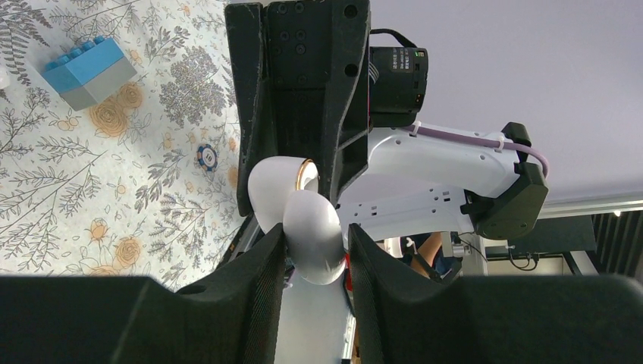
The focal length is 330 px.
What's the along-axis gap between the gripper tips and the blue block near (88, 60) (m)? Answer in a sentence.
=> The forward offset of the blue block near (88, 60) from the gripper's fingertips along the gripper's axis is 0.188 meters.
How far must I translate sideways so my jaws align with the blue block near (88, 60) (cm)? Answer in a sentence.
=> Measured left/right from the fingertips, the blue block near (88, 60) sits 20.7 centimeters left.
